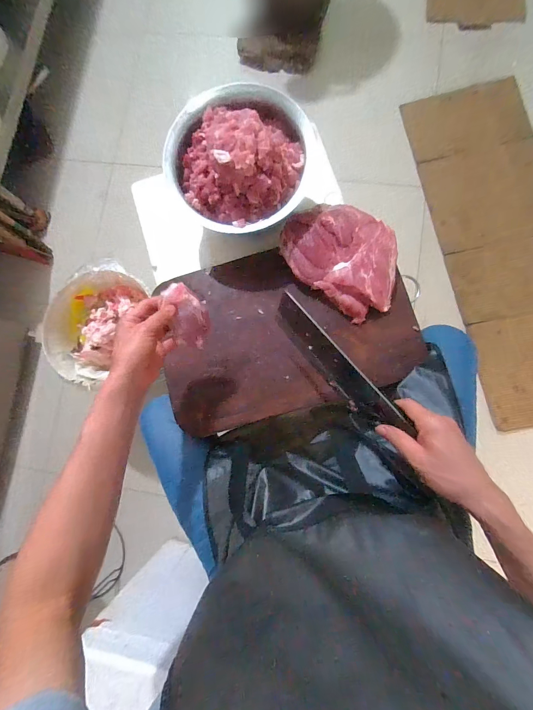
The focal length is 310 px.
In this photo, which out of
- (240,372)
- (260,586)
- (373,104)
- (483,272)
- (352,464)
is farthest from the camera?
(373,104)

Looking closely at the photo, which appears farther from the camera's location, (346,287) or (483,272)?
(483,272)

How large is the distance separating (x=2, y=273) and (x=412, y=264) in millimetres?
1436

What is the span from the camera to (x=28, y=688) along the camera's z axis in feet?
0.858

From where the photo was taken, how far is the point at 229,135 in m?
0.488

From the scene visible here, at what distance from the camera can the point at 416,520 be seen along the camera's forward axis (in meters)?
0.315

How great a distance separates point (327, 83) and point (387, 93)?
25.4 cm

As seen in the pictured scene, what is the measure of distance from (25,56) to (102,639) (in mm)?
1759

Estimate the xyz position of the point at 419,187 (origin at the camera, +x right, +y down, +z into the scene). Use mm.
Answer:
(525, -575, 1051)

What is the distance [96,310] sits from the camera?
0.794 m

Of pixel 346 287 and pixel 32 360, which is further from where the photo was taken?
pixel 32 360

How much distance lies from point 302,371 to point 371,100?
1256 mm

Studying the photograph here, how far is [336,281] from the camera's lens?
0.557 metres

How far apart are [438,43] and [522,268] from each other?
0.941 metres

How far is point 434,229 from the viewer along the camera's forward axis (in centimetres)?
107.7

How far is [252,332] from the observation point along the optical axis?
60.8cm

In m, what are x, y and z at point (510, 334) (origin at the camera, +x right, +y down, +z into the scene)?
(0.813, -0.068, 1.018)

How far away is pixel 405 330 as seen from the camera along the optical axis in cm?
57.3

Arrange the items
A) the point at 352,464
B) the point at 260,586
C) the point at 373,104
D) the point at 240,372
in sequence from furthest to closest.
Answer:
1. the point at 373,104
2. the point at 240,372
3. the point at 352,464
4. the point at 260,586

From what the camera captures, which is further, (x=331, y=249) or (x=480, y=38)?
(x=480, y=38)

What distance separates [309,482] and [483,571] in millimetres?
268

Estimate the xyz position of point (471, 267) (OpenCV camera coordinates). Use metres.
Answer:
(0.693, -0.295, 1.034)

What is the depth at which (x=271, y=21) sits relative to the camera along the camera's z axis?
1.138 meters
